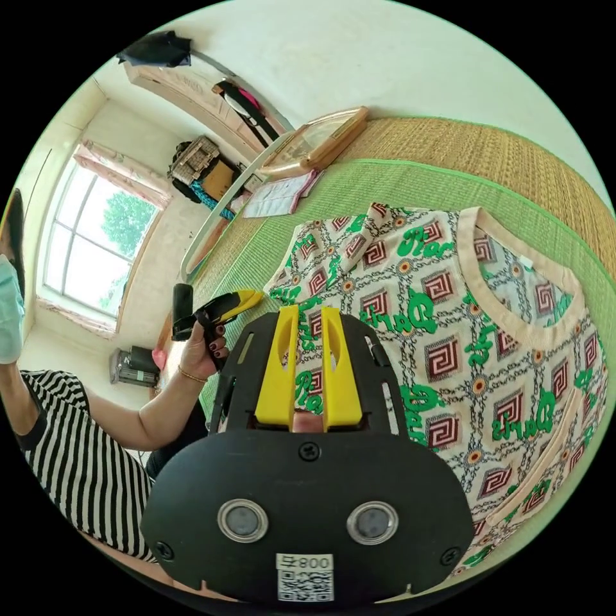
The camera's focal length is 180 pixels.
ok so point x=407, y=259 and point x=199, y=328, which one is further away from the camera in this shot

Point x=199, y=328.

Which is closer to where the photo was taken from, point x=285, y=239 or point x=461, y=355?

Point x=461, y=355.

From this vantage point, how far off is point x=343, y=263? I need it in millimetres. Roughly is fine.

Approx. 322 millimetres.

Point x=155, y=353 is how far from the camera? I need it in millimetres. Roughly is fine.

Approx. 3219 millimetres.

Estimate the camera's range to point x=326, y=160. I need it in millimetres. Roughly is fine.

Approx. 453 millimetres.

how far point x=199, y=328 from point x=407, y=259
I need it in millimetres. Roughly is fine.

Approx. 379 millimetres.

